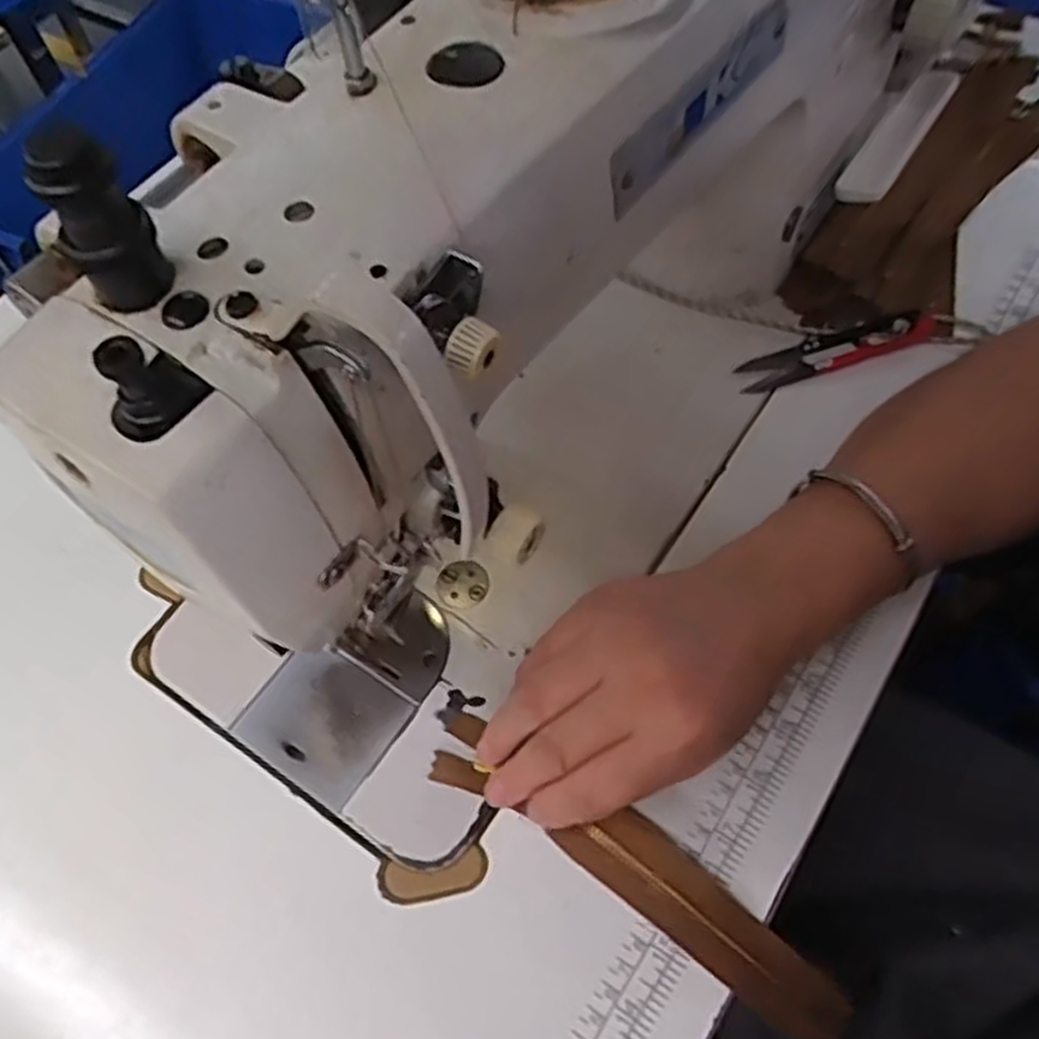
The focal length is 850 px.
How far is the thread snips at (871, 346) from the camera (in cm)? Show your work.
Endpoints: (740, 391), (987, 331)
Actual size ≈ 14.0 cm
Apparent size = √((987 - 740)² + (391 - 331)²) = 254 px
Distance from the camera = focal length × actual size / apparent size = 850 × 14.0 / 254 = 46.9 cm
